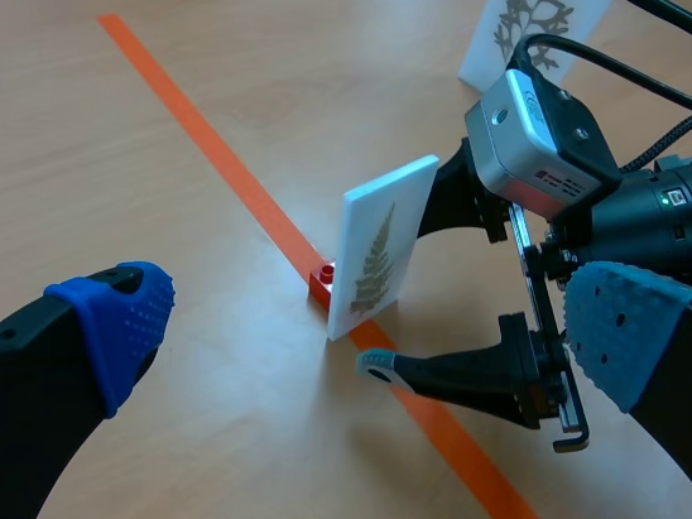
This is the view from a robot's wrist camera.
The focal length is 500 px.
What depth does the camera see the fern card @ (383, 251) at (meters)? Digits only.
0.245
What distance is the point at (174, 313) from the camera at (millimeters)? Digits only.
281
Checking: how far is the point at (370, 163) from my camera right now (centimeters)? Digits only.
36.7
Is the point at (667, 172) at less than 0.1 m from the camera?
No.
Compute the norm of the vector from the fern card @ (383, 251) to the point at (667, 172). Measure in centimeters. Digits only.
12.6
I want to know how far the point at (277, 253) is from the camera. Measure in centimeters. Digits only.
31.3
